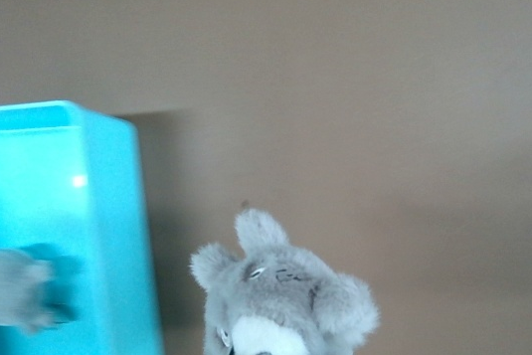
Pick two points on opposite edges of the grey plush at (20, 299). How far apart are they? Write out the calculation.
Physical span ≈ 9.0 cm
Opposite edges: (20, 251), (20, 329)
Apparent span = 329 − 251 = 78 px
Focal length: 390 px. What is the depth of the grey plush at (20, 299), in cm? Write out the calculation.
Distance from the camera = focal length × physical span ÷ apparent span = 390 × 9.0 ÷ 78 = 45.0 cm
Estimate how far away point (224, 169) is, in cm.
41.2
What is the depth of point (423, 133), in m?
0.383
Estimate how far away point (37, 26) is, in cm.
40.9
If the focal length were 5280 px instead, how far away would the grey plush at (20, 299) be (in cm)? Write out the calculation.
Distance from the camera = focal length × physical span ÷ apparent span = 5280 × 9.0 ÷ 78 = 609.2 cm
